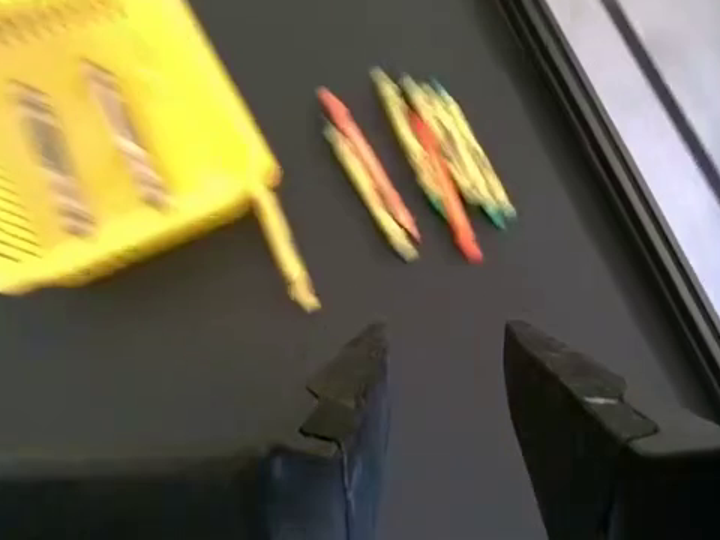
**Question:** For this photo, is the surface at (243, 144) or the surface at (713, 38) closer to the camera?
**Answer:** surface at (243, 144)

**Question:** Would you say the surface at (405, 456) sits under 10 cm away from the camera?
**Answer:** No.

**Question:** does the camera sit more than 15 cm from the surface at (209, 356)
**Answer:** Yes.

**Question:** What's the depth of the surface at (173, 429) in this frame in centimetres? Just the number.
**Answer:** 22.9

